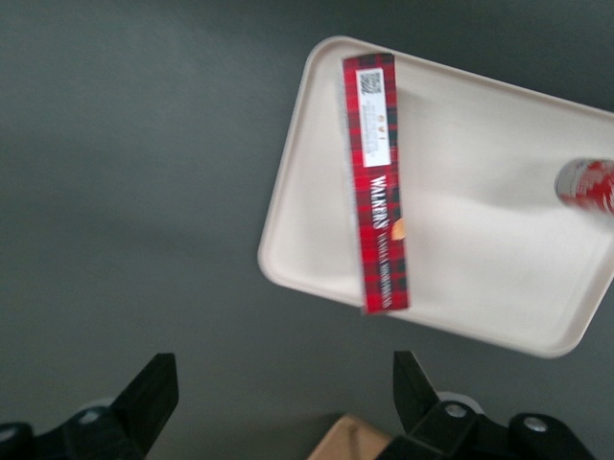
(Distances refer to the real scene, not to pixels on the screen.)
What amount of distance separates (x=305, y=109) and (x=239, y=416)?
1.275ft

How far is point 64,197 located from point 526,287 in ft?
1.759

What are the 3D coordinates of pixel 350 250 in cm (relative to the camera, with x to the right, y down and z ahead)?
(4.6, 1.7, 41.9)

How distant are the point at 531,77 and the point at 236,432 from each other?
1.768 ft

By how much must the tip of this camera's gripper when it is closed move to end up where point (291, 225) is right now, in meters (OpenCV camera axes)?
(-0.009, -0.063, 0.253)

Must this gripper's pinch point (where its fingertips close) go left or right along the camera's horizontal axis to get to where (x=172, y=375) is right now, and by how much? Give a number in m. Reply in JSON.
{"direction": "left", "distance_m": 0.042}

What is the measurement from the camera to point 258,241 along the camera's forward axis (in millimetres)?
425

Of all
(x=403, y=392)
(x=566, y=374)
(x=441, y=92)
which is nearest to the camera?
(x=403, y=392)

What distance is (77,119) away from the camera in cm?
40.3

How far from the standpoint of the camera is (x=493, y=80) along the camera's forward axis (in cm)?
36.7

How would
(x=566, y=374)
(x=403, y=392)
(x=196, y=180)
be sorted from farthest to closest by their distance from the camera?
(x=566, y=374)
(x=196, y=180)
(x=403, y=392)

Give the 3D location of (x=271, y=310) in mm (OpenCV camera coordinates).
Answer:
(-45, 89, 443)

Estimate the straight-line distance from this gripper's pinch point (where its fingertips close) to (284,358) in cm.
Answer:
31.1

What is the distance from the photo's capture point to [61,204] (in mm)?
427

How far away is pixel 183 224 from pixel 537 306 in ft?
1.362

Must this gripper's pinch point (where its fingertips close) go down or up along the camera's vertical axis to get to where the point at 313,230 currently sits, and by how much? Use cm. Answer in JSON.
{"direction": "up", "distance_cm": 5.7}

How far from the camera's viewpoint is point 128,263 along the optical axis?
17.30 inches

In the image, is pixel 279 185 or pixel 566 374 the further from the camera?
pixel 566 374

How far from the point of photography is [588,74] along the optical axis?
0.366 m

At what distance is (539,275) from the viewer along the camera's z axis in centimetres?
41.4

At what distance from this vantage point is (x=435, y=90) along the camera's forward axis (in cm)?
37.6

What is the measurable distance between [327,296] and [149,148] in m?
0.260

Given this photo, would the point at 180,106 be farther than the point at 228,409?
No

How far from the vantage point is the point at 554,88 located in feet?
1.216

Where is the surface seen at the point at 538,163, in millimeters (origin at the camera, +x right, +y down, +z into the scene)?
(239, -75, 386)

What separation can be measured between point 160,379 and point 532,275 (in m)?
0.414

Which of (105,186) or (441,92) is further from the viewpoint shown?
(105,186)
